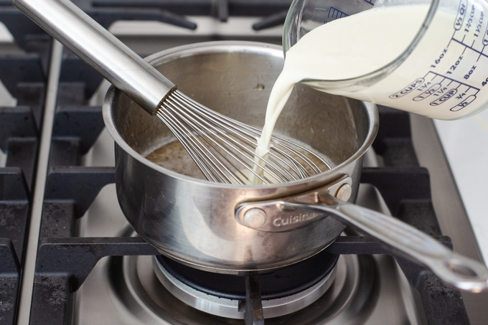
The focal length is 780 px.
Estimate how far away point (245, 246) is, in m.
0.449
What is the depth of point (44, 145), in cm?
60.1
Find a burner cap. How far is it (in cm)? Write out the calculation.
Pixel: (267, 281)
Edges: (171, 274), (331, 270)
Apparent size = √((331 − 171)² + (274 − 270)²) = 160 px
True size ≈ 10.3 cm
Depth = focal length × true size / apparent size = 780 × 10.3 / 160 = 50.2 cm
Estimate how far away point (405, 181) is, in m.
0.562
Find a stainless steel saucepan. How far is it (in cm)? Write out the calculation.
Pixel: (258, 208)
Edges: (103, 113), (485, 268)
Apparent size = √((485 − 103)² + (268 − 113)²) = 412 px
True size ≈ 24.3 cm
Depth = focal length × true size / apparent size = 780 × 24.3 / 412 = 46.0 cm
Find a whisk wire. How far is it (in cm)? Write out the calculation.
Pixel: (233, 146)
Edges: (157, 115), (319, 172)
Apparent size = √((319 − 157)² + (172 − 115)²) = 172 px
True size ≈ 11.6 cm
Depth = focal length × true size / apparent size = 780 × 11.6 / 172 = 52.6 cm
